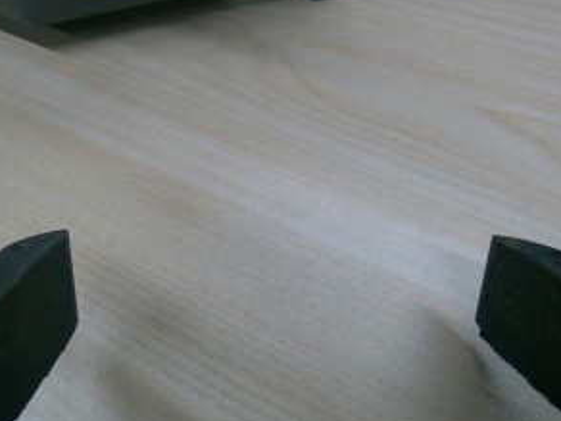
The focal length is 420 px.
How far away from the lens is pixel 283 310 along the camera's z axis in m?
0.080

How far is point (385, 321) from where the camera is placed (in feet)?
0.262

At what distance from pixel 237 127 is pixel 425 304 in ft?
0.199

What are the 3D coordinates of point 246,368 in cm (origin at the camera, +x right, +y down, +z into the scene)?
(-0.6, 2.8, 7.4)

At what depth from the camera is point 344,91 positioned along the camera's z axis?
11.7 centimetres

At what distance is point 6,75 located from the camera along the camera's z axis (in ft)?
0.390

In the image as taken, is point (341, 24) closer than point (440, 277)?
No

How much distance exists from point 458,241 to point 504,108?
0.045m

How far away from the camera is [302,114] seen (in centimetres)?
11.2

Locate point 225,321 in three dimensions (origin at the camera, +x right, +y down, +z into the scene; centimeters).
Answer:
(-1.1, 2.1, 7.9)

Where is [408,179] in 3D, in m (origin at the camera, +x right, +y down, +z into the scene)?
(0.029, -0.007, 0.100)

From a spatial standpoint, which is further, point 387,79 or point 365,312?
point 387,79

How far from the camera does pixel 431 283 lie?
85mm

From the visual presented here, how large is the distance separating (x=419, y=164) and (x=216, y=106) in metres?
0.054

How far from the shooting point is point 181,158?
102 millimetres

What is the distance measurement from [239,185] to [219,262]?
20 millimetres

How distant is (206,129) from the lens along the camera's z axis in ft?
0.352

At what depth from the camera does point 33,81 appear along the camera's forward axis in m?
0.117

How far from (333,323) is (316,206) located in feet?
0.088

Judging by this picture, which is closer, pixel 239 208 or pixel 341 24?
pixel 239 208
